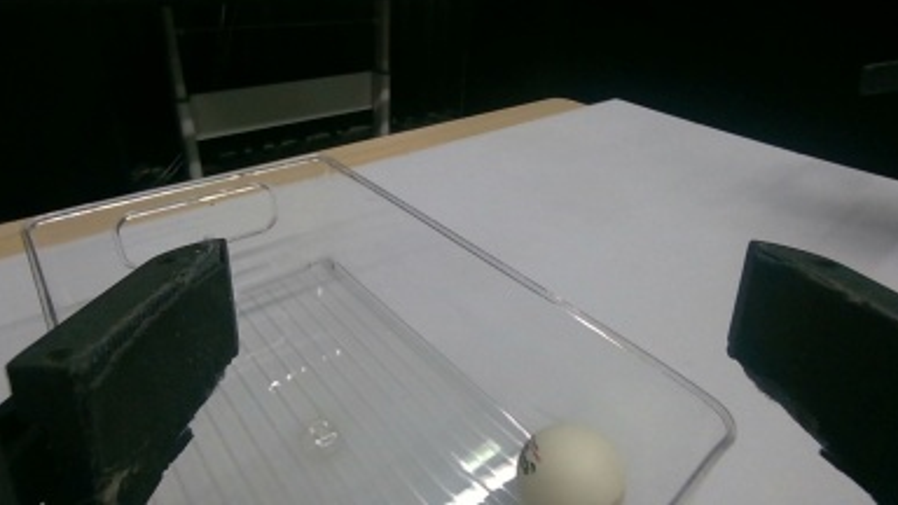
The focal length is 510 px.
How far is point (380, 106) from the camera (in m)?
2.132
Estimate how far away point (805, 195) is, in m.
0.498
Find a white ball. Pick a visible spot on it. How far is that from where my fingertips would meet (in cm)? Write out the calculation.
Where the fingertips would meet: pixel (480, 258), depth ~ 11.4 cm
White ball: pixel (569, 466), depth ~ 18.2 cm
Forward = object depth - fingertip depth = 18.2 - 11.4 = 6.8 cm
Right of the fingertips ~ 3.8 cm
Down from the fingertips ~ 8.0 cm
Distance = sqrt(forward**2 + right**2 + down**2) = sqrt(6.8**2 + 3.8**2 + 8.0**2) = 11.2 cm
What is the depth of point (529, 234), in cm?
40.6
